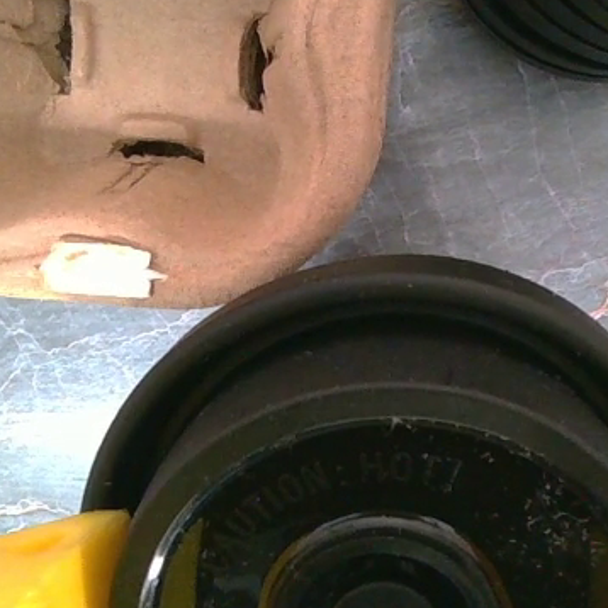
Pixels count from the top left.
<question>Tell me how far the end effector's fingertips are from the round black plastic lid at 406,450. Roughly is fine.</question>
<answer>3 centimeters</answer>
